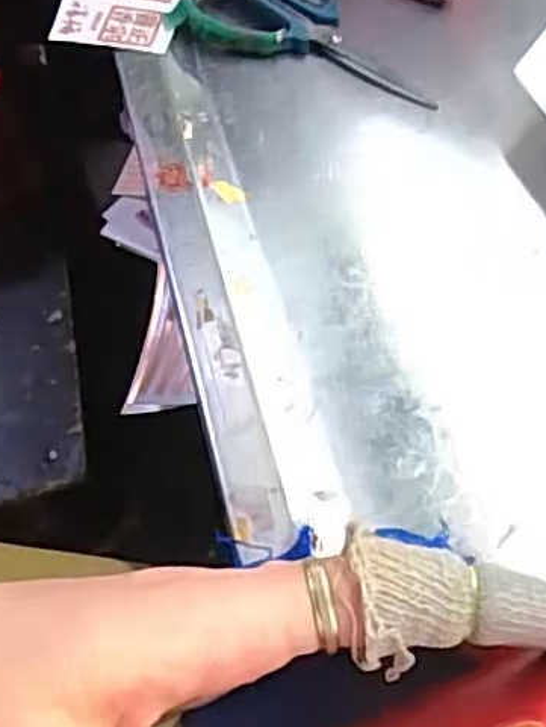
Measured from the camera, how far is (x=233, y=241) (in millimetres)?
405

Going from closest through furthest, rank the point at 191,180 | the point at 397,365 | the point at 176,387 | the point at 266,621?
the point at 266,621
the point at 397,365
the point at 191,180
the point at 176,387

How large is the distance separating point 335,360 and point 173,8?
0.243 meters

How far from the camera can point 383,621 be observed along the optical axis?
7.65 inches

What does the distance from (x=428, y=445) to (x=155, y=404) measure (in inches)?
13.73

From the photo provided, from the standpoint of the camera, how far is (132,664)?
188 millimetres

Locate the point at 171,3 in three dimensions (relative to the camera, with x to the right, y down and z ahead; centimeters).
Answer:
(-6.0, -21.2, 48.8)

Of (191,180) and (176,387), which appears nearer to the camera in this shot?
(191,180)

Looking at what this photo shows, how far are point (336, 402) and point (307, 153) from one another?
14.4 centimetres

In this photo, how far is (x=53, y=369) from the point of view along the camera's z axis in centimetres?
81.8

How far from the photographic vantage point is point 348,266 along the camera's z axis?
0.390 m

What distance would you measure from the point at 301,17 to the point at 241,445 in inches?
10.38

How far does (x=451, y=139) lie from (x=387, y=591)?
292 millimetres

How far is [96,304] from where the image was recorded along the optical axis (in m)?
0.936

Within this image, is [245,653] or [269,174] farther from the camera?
[269,174]

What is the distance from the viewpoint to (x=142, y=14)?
1.570 ft

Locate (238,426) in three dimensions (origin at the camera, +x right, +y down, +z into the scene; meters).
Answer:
(-0.014, 0.025, 0.351)

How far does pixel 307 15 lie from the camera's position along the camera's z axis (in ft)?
1.558

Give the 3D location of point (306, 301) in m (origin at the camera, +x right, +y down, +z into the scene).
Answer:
(0.015, -0.029, 0.388)

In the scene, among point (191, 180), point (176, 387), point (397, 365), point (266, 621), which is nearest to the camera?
point (266, 621)

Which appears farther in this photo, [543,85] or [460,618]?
[543,85]

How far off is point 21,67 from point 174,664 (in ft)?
3.339

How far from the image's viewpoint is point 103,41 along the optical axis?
476 millimetres
